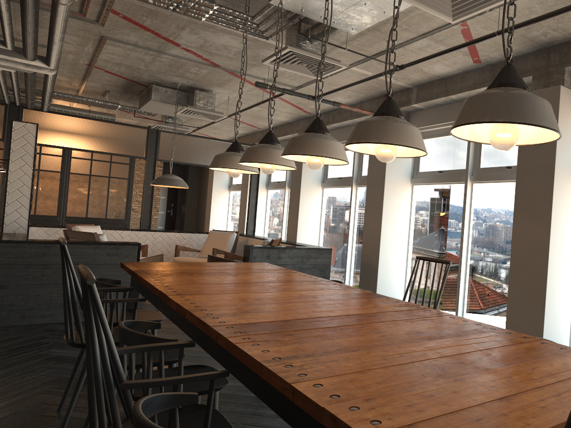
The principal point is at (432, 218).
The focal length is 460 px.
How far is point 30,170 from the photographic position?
5392 millimetres

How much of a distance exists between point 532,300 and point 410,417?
3.56m

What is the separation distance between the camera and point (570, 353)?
1.80 m

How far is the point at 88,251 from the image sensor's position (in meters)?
4.82

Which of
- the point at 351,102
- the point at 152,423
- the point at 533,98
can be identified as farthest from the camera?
the point at 351,102

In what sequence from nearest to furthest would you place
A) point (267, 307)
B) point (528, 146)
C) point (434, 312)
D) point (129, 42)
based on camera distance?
1. point (267, 307)
2. point (434, 312)
3. point (528, 146)
4. point (129, 42)

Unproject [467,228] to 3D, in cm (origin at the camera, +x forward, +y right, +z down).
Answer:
(592, 44, 12)

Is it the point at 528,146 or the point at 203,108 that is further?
the point at 203,108

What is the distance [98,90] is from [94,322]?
8.13 meters

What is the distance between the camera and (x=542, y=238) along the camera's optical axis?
14.6ft

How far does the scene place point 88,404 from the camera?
4.94 ft

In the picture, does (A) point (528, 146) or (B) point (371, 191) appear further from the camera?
(B) point (371, 191)

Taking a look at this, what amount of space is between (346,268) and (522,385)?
686 centimetres

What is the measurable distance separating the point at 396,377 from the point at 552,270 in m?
3.30

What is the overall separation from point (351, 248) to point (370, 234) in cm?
147

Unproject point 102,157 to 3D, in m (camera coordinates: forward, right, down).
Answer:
(9.16, -6.53, -1.20)

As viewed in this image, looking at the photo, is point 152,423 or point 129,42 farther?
point 129,42

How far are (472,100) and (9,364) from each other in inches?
161

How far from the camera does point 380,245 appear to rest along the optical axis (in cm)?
649

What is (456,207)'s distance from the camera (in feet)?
20.2

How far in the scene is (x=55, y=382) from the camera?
3.17m

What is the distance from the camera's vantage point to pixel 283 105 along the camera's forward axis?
307 inches

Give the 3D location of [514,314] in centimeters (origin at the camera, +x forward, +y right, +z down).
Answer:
(464, 82, 96)
